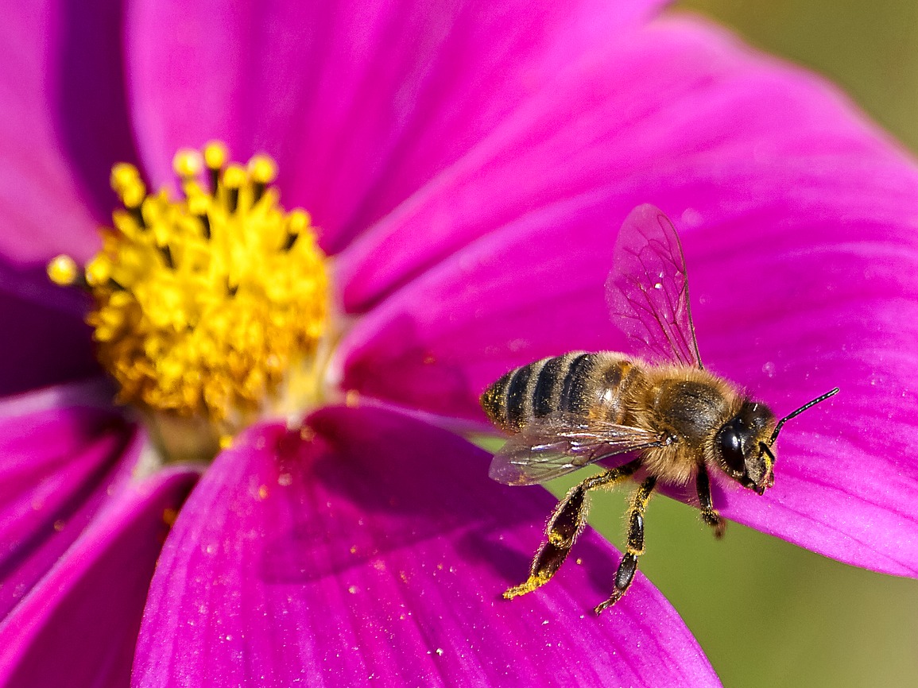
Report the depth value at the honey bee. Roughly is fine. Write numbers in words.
seventy-five millimetres
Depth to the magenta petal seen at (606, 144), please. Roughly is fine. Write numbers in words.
eighty-six millimetres
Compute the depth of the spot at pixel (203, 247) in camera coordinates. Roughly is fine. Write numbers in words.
eighty millimetres
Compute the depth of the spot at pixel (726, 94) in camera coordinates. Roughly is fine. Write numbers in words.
eighty-seven millimetres
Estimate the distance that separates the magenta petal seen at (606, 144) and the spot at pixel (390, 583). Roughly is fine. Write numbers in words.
twenty-seven millimetres
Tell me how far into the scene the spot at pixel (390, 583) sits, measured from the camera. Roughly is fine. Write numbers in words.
sixty-nine millimetres
